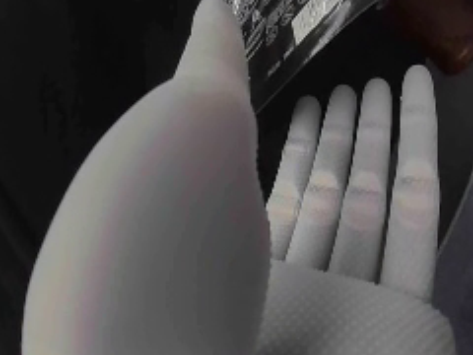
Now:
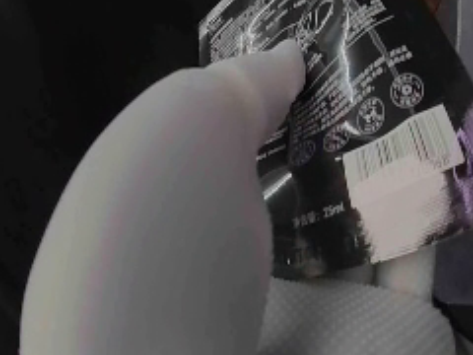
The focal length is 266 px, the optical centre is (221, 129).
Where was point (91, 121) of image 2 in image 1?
[119, 100]
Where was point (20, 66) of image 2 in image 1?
[52, 39]
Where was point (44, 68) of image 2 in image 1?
[75, 43]
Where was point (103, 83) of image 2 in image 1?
[132, 64]
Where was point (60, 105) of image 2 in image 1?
[89, 82]
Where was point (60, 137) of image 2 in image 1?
[88, 113]
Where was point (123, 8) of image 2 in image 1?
out of view
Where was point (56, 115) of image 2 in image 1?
[85, 91]
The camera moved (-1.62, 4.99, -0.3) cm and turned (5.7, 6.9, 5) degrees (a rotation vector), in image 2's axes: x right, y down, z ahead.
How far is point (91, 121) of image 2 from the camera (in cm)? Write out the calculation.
Same point in image 1: (119, 100)
Lens distortion: too large to triangulate
Depth ≈ 66.4 cm
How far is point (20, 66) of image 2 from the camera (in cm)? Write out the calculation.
Same point in image 1: (52, 39)
Lens distortion: too large to triangulate
Depth ≈ 69.2 cm
